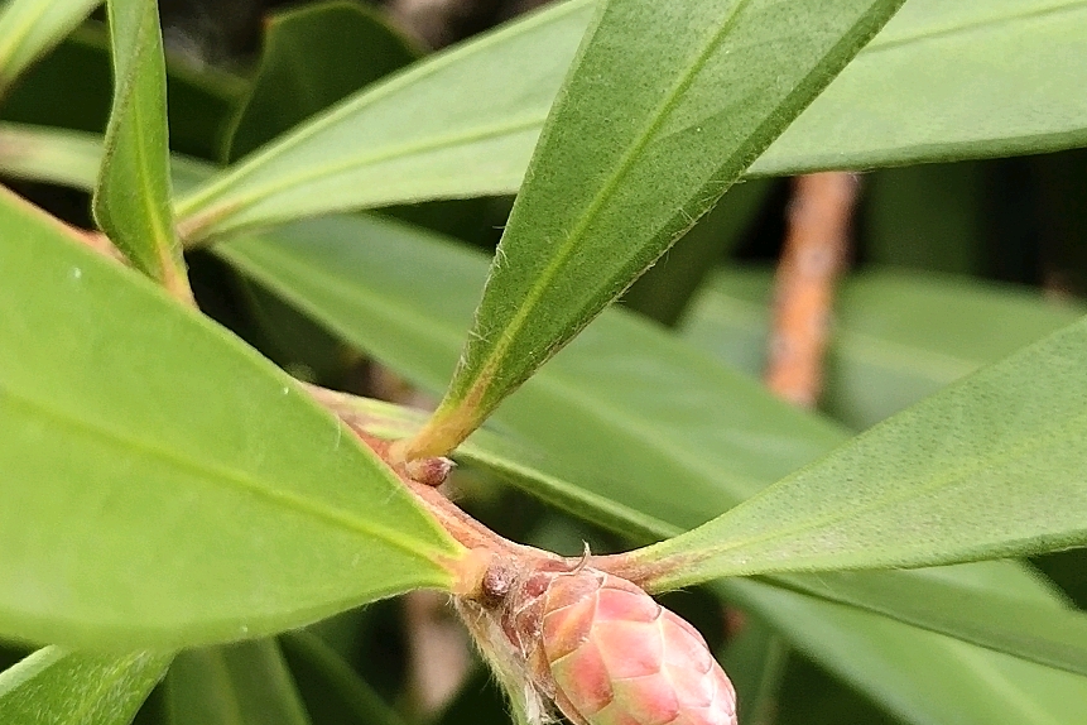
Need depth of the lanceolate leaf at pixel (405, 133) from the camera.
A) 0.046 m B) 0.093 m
B
